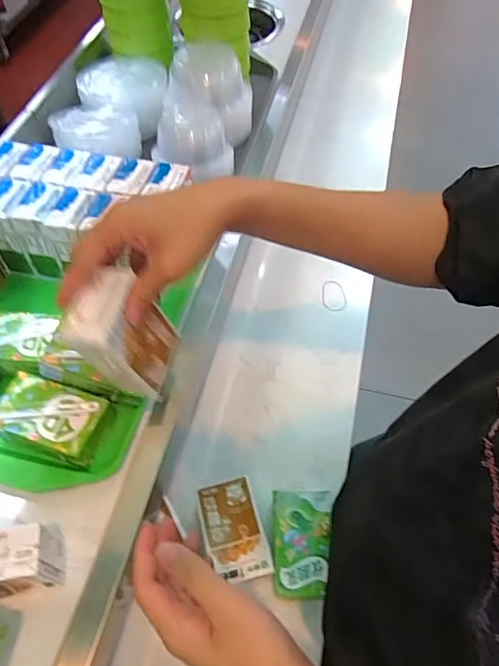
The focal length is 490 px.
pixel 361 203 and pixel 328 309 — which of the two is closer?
pixel 361 203

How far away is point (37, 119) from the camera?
2.345 ft

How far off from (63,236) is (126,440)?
9.50 inches

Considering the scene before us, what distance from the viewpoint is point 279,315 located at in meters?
0.746

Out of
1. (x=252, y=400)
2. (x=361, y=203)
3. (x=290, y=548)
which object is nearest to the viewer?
(x=361, y=203)

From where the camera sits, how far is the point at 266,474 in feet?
2.018

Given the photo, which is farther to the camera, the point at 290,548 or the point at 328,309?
the point at 328,309

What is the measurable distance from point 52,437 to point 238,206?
292 millimetres

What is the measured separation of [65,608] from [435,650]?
1.027ft

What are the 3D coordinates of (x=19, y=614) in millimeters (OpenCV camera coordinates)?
(-205, 248, 425)

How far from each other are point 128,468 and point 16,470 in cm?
10.8

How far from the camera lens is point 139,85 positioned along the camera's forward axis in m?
0.776

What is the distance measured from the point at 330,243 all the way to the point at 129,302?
0.562ft

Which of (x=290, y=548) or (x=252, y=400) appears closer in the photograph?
(x=290, y=548)

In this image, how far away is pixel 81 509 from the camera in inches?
18.64

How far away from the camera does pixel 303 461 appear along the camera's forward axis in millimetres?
629

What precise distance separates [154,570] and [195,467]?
0.887 feet

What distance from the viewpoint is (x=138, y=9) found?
0.770m

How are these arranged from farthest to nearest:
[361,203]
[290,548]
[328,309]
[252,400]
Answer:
[328,309], [252,400], [290,548], [361,203]

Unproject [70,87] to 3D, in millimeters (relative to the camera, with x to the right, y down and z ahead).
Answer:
(-285, -385, 757)

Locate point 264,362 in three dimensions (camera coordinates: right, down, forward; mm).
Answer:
(17, 42, 706)

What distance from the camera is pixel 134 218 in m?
0.345

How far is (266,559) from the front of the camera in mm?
519
